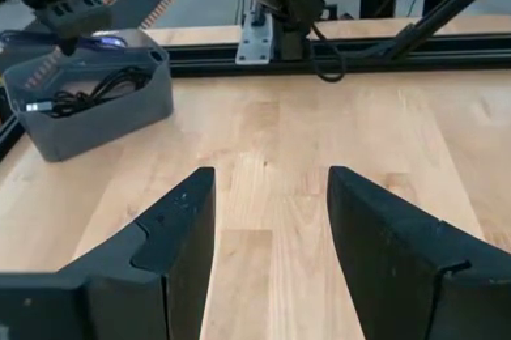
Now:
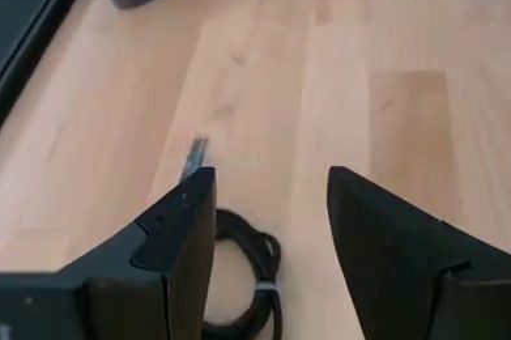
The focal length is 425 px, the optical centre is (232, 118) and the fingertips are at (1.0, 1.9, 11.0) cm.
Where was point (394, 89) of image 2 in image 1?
[237, 243]
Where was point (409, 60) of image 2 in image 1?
[251, 222]
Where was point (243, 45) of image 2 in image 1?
[137, 199]
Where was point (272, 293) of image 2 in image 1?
out of view
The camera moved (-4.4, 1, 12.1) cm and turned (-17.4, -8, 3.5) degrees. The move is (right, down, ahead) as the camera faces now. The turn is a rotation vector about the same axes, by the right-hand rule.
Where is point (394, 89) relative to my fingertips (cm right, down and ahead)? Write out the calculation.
Same point in image 1: (237, 243)
Lens distortion: small
Corrected for the turn = (237, 243) rotated by (17.4, 8, -3.5) degrees = (299, 109)
Shift in x = 299 − 394 = -95 px
Pixels from centre = 299 − 232 = 67 px
Depth = (focal length × move right − pixels from centre × move ahead) / shift = (425 × (-4.4) − 67 × 12.1) / (-95) = (-1870 − 810.7) / (-95) = -2680.7 / (-95) = 28.2 cm
Right of the camera = (x − centre x) × depth / focal length = (394 − 232) × 28.2 / 425 = 10.7 cm
Down from the camera = (y − centre y) × depth / focal length = (89 − 118) × 28.2 / 425 = -1.9 cm
From the fingertips = (right, down, depth) − fingertips = (10.7, -1.9, 28.2) − (1.0, 1.9, 11.0) = (9.7, -3.8, 17.2) cm
If I closed now, would that point be between the fingertips? no
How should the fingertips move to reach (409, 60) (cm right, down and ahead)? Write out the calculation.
Same point in image 1: (251, 222)
Lens distortion: small
Corrected for the turn = (251, 222) rotated by (17.4, 8, -3.5) degrees = (313, 88)
Shift in x = 313 − 409 = -96 px
Pixels from centre = 313 − 232 = 81 px
Depth = (focal length × move right − pixels from centre × move ahead) / shift = (425 × (-4.4) − 81 × 12.1) / (-96) = (-1870 − 980.1) / (-96) = -2850.1 / (-96) = 29.7 cm
Right of the camera = (x − centre x) × depth / focal length = (409 − 232) × 29.7 / 425 = 12.4 cm
Down from the camera = (y − centre y) × depth / focal length = (60 − 118) × 29.7 / 425 = -4.1 cm
From the fingertips = (right, down, depth) − fingertips = (12.4, -4.1, 29.7) − (1.0, 1.9, 11.0) = (11.4, -6.0, 18.7) cm
If I closed now, would that point be between the fingertips? no
